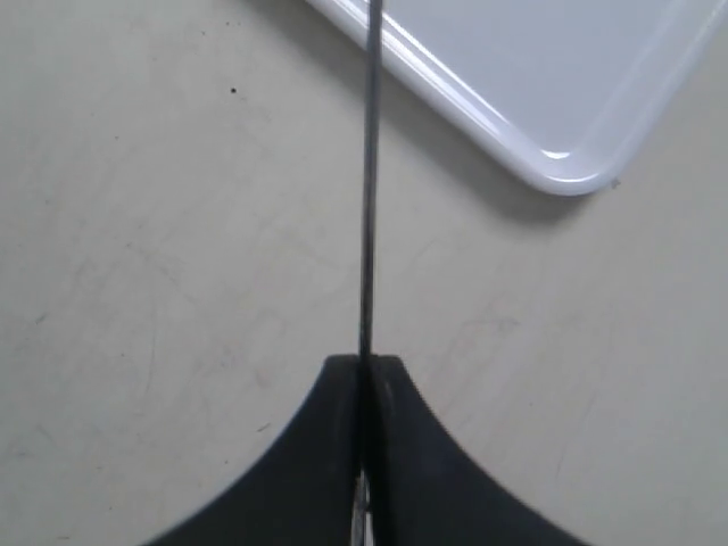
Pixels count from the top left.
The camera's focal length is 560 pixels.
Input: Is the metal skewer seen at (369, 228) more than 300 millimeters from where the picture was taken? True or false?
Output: false
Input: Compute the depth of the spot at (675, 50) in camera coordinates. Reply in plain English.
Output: Close to 237 millimeters.
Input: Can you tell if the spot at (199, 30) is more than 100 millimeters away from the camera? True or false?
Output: true
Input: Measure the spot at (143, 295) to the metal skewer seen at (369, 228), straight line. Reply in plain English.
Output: That's roughly 83 millimeters.
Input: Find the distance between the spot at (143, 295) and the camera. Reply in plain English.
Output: Somewhere near 194 millimeters.
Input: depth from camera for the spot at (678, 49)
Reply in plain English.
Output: The spot at (678, 49) sits about 237 millimeters away.
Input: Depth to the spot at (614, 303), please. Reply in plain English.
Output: 229 millimeters or so.
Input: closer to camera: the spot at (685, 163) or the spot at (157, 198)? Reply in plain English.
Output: The nearer one is the spot at (157, 198).
